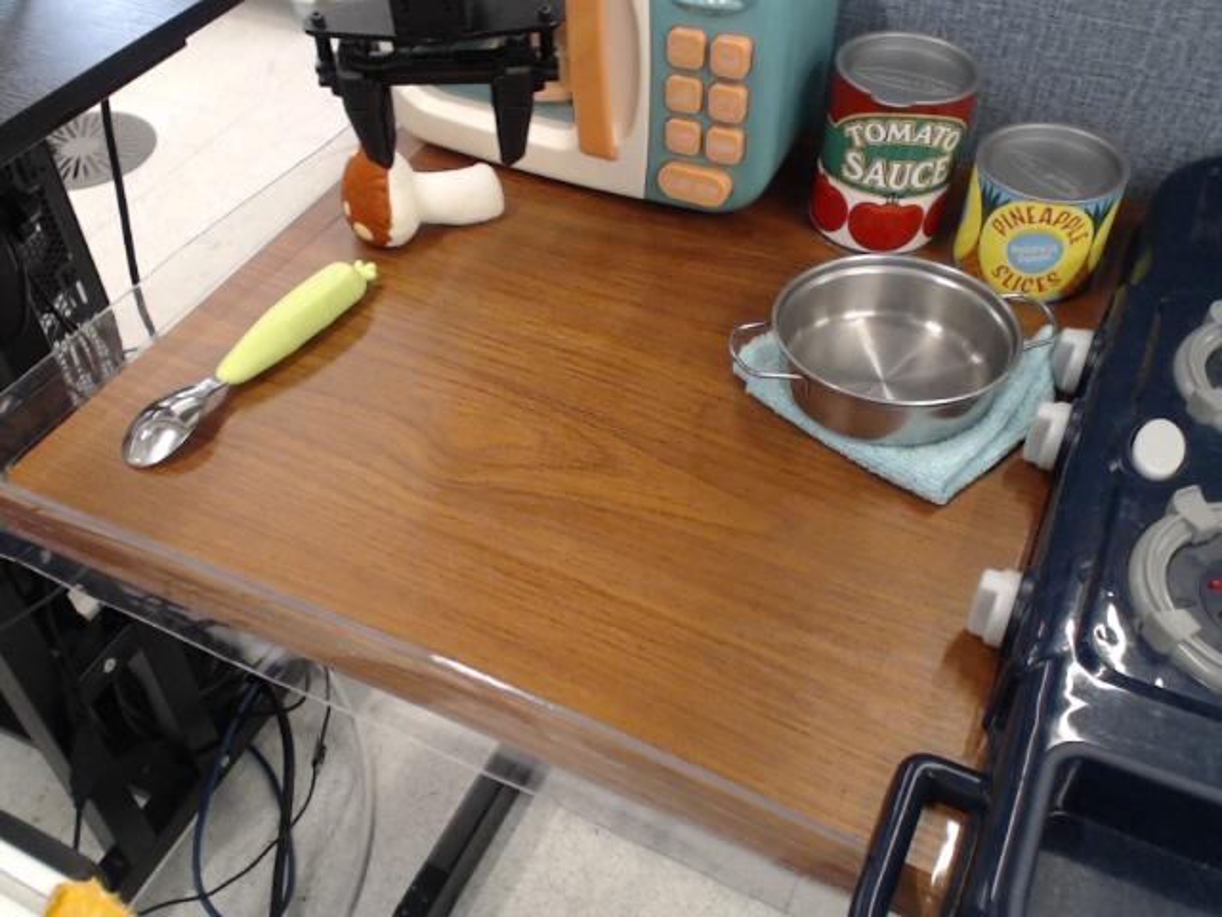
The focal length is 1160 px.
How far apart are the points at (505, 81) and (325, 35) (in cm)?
7.3
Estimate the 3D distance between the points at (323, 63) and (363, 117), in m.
0.03
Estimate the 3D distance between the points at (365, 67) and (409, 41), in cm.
2.8
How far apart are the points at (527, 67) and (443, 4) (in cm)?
4.3
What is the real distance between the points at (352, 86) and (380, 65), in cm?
1.5
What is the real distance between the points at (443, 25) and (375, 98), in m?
0.05
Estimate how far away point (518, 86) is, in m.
0.48
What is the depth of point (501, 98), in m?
0.48
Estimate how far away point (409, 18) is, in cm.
45.5
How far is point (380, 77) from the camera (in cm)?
48.5
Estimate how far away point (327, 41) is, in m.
0.47
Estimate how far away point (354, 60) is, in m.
0.48
